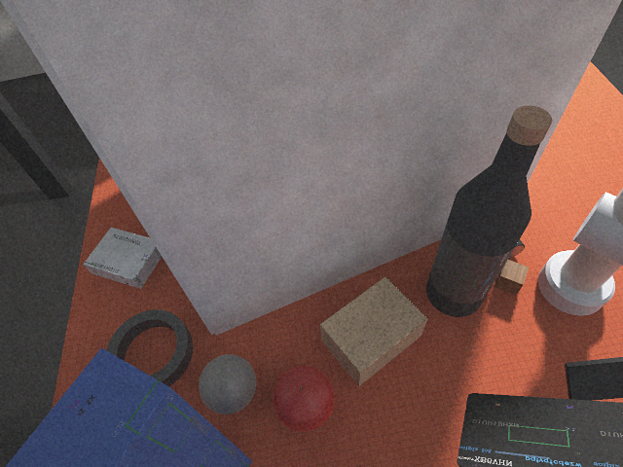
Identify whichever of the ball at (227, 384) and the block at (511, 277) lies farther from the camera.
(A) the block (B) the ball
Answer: A
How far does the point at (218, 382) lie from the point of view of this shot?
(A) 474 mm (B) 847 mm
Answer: A
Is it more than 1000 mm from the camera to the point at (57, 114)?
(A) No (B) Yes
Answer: B
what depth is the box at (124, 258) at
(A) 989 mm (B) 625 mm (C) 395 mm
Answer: B
